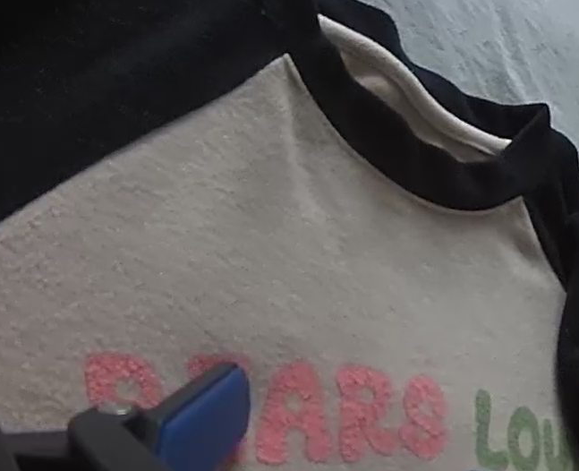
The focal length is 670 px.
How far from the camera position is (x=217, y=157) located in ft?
0.604

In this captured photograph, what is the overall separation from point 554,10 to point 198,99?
0.303m

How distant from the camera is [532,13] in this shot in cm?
36.7

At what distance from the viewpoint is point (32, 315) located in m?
0.138

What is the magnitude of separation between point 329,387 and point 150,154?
0.257ft

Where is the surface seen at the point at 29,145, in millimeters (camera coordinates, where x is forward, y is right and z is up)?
(151, -63, 20)

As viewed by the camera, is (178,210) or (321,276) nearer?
(178,210)

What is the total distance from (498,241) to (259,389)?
0.128 m

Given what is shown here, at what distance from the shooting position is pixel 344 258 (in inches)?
7.88

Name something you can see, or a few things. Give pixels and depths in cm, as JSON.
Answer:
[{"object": "shirt", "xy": [234, 265], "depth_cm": 17.6}]

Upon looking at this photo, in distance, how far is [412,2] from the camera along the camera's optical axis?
11.25 inches

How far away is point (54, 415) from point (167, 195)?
0.208 feet

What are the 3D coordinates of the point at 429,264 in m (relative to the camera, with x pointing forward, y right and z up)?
(0.223, 0.047, -0.010)

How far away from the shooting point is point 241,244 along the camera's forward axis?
0.179 metres

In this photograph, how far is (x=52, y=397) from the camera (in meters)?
0.135

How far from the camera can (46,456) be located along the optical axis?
94 millimetres

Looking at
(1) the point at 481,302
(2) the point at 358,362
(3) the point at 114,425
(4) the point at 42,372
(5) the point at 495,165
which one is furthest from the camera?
(5) the point at 495,165

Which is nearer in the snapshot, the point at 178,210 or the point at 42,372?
the point at 42,372
